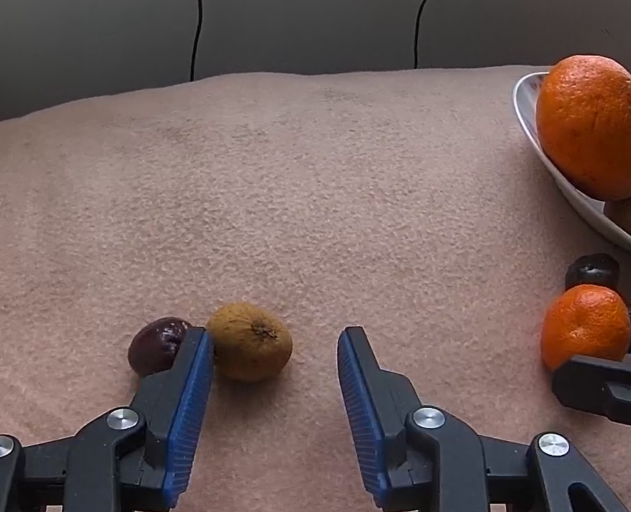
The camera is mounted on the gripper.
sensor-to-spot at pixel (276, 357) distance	12.5 centimeters
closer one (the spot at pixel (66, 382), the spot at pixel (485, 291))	the spot at pixel (66, 382)
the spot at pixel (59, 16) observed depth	27.7 centimeters
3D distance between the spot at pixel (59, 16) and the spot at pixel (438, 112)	32.4 centimeters
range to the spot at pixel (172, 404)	8.3 centimeters
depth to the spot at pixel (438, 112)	24.8 centimeters
